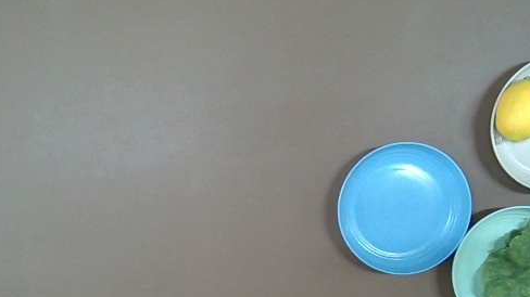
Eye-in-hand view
what depth is the empty blue plate @ 405,207 at
(Unit: cm)

In camera coordinates, the empty blue plate @ 405,207 has a depth of 63.6 cm.

Give me the range from the camera to the lemon @ 522,110. (Unit: cm)

The depth at the lemon @ 522,110 is 56.2 cm.

Not the length, the width: how wide is the empty blue plate @ 405,207 in cm?

Measured across, the empty blue plate @ 405,207 comes to 19.8 cm.

What's the distance from my viewpoint to the lettuce @ 518,271 in cm?

From the look of it, the lettuce @ 518,271 is 63.6 cm from the camera.

